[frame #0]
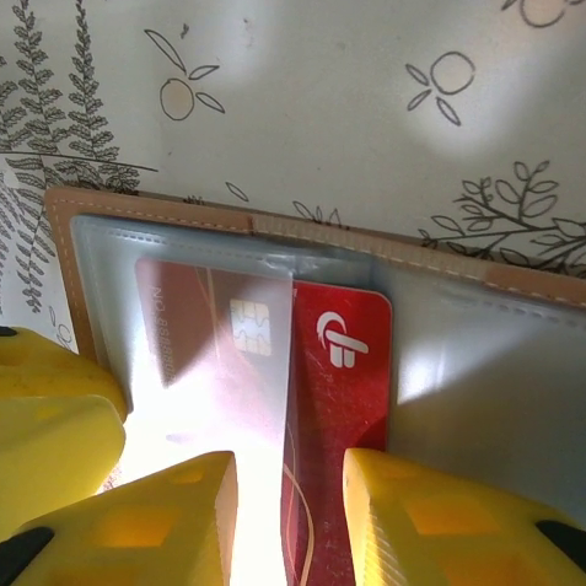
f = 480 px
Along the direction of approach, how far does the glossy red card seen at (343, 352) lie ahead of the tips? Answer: ~0.008 meters
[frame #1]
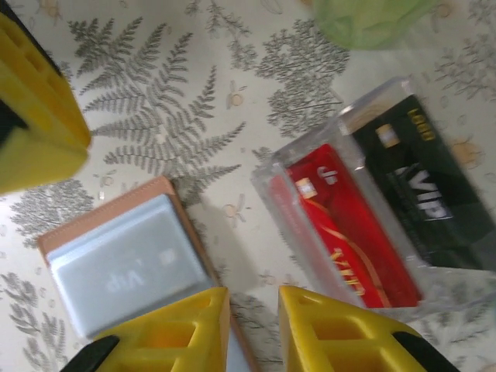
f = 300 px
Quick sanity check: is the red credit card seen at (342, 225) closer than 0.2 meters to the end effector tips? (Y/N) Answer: Y
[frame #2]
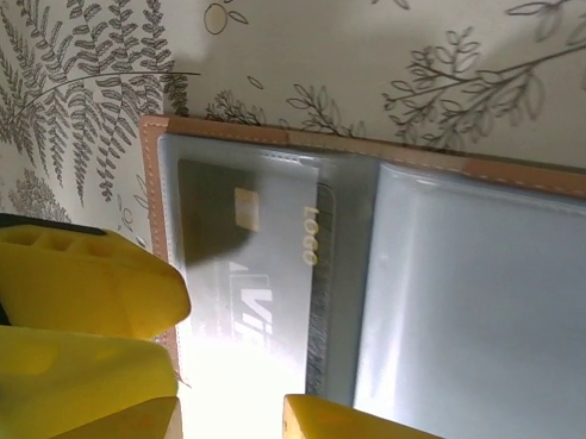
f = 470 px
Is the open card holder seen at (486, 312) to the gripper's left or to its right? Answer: Right
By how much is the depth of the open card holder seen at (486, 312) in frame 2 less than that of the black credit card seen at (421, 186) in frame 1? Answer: 0.052 meters
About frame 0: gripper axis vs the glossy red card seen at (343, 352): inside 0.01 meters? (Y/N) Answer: N
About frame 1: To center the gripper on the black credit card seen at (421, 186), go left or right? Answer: Right
